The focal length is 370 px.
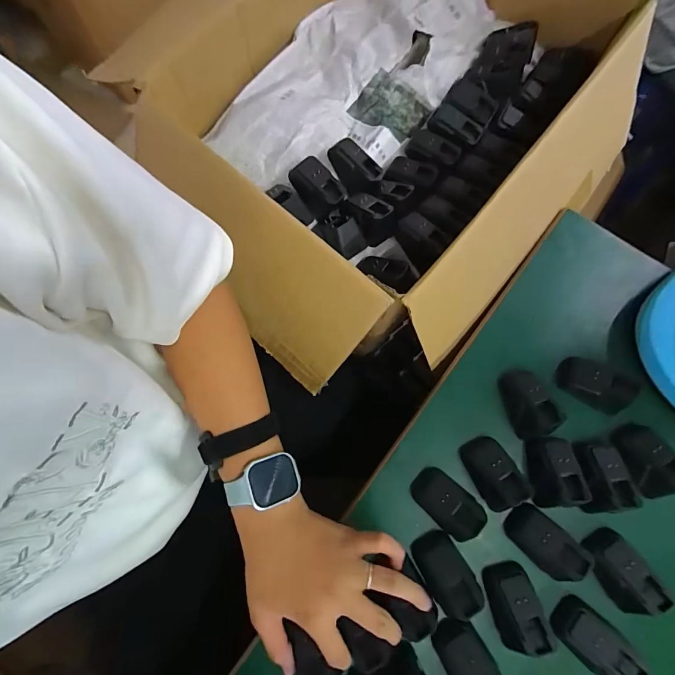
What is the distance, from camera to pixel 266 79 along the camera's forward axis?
51.0 centimetres

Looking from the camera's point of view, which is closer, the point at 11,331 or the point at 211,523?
the point at 11,331

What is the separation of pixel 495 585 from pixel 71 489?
37.3 cm

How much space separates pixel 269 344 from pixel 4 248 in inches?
12.91

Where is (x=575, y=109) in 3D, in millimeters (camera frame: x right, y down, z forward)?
(257, -247, 408)

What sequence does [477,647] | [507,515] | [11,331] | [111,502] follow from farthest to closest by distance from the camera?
[507,515] → [477,647] → [111,502] → [11,331]

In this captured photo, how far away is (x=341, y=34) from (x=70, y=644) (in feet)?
2.58

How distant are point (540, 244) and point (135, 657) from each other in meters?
0.64

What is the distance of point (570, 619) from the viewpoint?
343mm

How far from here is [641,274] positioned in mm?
445

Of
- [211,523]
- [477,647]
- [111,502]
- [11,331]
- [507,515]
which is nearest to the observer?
[11,331]

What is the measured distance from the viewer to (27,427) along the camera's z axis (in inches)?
7.19

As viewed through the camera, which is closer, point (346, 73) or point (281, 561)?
point (281, 561)

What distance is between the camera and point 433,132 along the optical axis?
1.605 ft

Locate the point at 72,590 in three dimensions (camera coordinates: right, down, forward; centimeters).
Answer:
(-25.4, 24.3, 34.2)

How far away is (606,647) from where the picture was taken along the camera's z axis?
0.33 metres

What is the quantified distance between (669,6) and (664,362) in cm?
90.2

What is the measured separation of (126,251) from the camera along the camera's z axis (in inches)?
8.87

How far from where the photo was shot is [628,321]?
1.446ft

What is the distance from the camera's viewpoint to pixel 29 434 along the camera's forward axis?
18.6 centimetres

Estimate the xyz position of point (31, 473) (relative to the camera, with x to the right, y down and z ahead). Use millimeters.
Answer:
(-172, 76, 202)

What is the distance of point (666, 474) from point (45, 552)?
1.780 ft

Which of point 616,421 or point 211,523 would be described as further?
point 211,523
